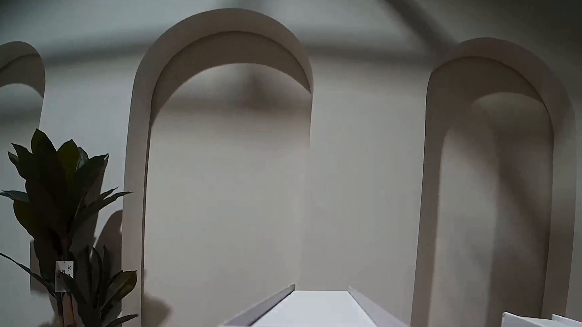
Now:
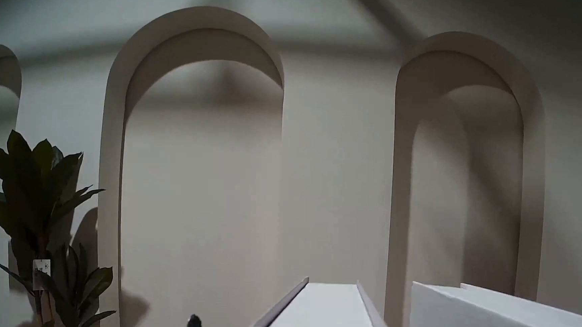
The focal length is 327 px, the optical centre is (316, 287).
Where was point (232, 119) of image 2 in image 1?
[259, 123]
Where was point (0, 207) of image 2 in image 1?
[23, 207]
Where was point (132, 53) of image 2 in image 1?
[159, 55]
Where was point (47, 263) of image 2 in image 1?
[70, 265]
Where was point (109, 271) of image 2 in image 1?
[132, 274]
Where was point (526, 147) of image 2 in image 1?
[556, 157]
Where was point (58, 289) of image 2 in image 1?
[81, 292]
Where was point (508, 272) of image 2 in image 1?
[537, 284]
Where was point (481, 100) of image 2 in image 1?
[511, 107]
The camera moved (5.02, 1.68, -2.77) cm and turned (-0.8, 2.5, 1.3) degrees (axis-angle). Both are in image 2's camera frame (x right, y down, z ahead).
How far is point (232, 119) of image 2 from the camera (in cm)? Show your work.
Same point in image 1: (259, 123)
Lens distortion: too large to triangulate
Depth ≈ 151.7 cm
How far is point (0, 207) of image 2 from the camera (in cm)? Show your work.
Same point in image 1: (23, 207)
Lens distortion: too large to triangulate
Depth ≈ 103.1 cm
